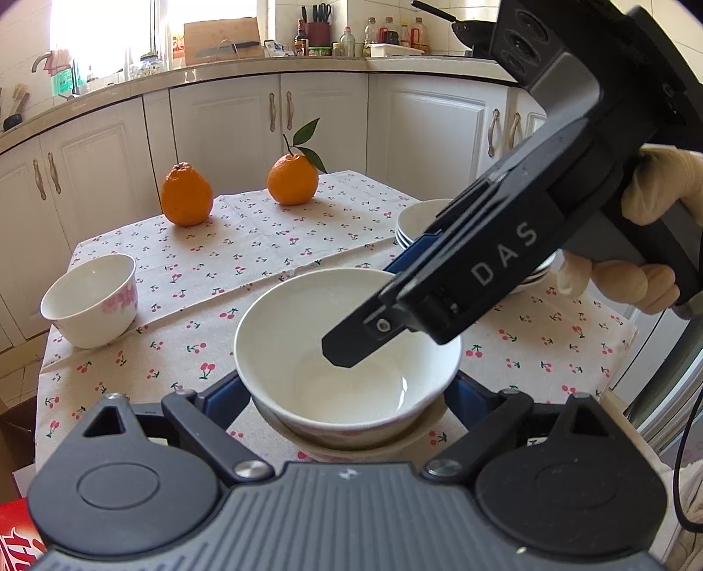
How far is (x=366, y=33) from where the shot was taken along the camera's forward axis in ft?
3.738

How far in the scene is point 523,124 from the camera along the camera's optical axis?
689 millimetres

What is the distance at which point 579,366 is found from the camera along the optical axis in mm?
229

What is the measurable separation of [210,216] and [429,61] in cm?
80.9

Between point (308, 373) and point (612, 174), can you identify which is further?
point (308, 373)

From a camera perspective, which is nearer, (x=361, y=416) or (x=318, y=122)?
(x=361, y=416)

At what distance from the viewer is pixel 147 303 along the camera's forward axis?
0.952ft

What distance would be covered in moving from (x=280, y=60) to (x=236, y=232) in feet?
2.680

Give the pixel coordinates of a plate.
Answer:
[533, 280]

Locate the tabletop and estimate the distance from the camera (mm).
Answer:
[264,247], 384 mm

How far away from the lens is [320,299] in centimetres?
18.9

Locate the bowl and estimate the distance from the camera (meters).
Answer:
(322, 388), 0.171 meters

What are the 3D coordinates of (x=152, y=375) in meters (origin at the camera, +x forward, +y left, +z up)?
(0.221, 0.155, -0.064)

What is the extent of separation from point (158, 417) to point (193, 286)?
264 millimetres

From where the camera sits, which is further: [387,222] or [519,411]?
[387,222]

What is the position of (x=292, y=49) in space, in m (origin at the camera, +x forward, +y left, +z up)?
(1.227, 0.267, 1.177)

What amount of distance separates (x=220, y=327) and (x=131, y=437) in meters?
0.218

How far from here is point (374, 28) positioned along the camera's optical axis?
1.135 m

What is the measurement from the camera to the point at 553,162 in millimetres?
68

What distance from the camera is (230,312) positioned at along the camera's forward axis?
28.7cm
